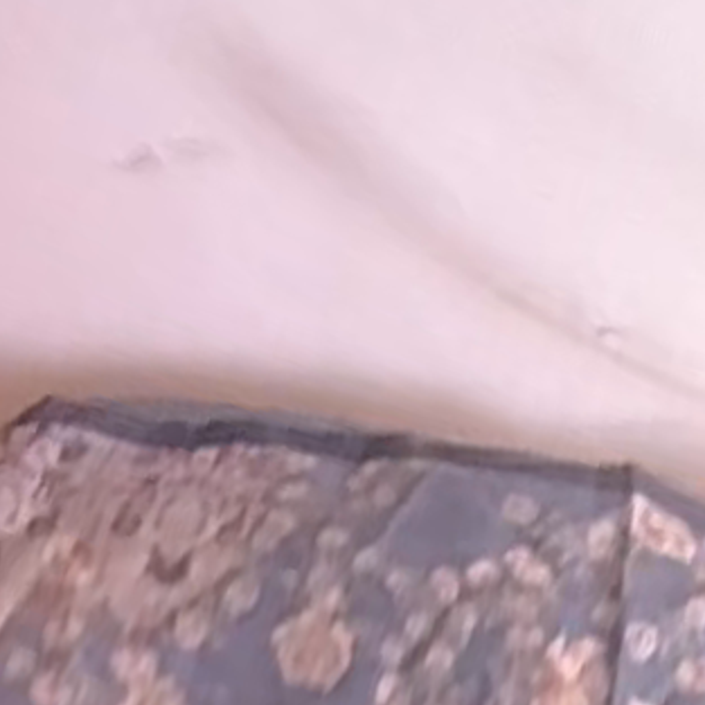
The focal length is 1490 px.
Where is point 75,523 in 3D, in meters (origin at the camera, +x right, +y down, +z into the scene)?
(-0.134, 0.081, 0.741)

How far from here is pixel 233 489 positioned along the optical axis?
73.5cm

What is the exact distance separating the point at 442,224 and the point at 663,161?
12.7cm

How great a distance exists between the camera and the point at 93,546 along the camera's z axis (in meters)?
0.729

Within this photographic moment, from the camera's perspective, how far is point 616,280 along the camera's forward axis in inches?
31.31

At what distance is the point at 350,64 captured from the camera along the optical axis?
74.5 centimetres

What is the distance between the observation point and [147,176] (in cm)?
80.3

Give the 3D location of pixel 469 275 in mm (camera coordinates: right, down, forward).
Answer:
(65, -43, 825)

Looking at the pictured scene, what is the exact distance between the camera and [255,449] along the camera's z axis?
758 mm

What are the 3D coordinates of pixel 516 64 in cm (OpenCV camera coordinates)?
(8.2, -14.4, 73.1)

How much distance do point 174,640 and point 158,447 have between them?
0.371 ft

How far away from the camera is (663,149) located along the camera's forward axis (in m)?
0.745

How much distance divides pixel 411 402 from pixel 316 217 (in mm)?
154

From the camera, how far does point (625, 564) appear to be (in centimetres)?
70.2

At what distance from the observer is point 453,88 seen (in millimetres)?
746
